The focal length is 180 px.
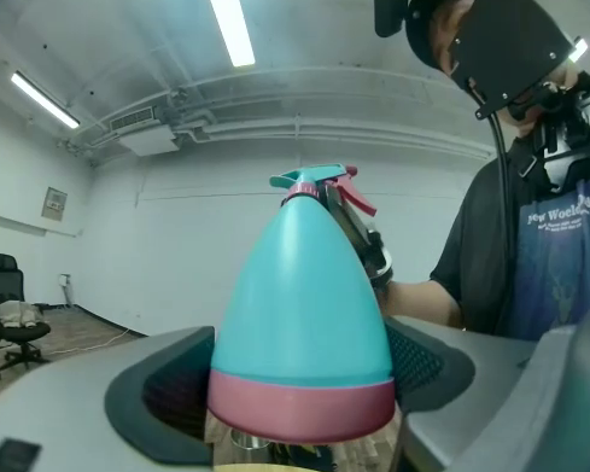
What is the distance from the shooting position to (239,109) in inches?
96.22

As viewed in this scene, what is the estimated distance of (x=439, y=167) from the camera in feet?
7.88

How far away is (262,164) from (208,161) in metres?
0.91

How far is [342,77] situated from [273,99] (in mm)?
1089

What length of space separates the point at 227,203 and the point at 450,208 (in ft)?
10.97

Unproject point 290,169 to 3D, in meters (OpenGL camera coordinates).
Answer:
(-0.070, 0.948, -2.492)

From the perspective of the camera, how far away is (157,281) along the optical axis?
7.532 ft

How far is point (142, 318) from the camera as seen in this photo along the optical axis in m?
2.22

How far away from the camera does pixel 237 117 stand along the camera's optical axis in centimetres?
242.4

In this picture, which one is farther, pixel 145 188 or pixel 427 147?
pixel 145 188

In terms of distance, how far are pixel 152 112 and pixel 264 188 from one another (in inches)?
74.40

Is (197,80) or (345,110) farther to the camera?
(345,110)

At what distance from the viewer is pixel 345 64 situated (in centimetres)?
193.1

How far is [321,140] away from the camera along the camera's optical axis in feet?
8.42

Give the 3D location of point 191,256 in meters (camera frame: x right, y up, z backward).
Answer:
(-1.444, -0.294, -2.333)

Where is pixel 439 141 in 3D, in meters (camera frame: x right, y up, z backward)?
(2.046, 1.317, -1.969)

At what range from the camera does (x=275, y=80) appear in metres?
2.08

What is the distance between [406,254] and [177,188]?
3483 millimetres

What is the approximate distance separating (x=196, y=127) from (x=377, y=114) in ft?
9.19

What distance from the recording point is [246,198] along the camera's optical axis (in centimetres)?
243.8

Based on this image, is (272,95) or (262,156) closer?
(272,95)
